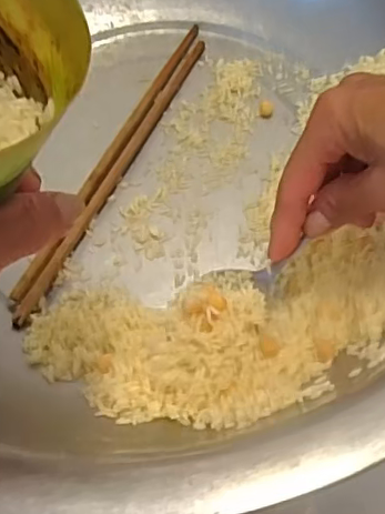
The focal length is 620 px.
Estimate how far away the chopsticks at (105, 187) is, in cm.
39.4
